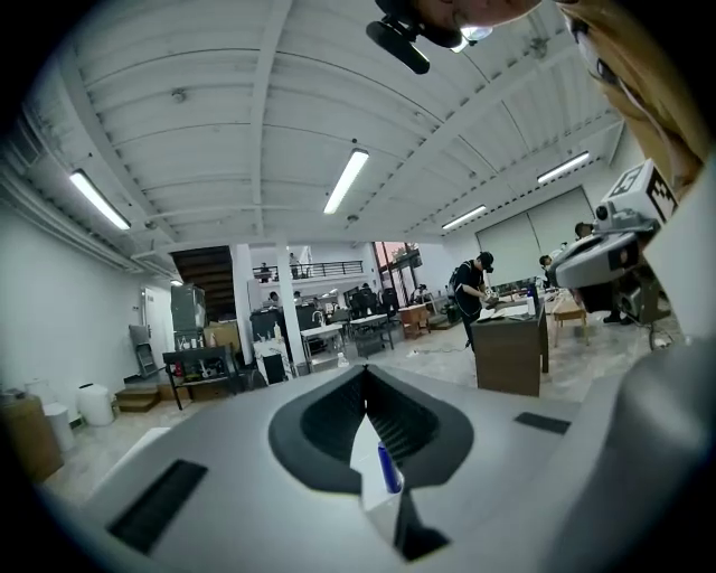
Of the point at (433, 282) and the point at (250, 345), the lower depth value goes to the point at (250, 345).
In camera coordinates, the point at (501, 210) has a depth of 3.74m.
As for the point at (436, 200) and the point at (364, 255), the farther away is the point at (364, 255).
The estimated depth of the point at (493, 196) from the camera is 3.12m.
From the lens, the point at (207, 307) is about 3.13m away.
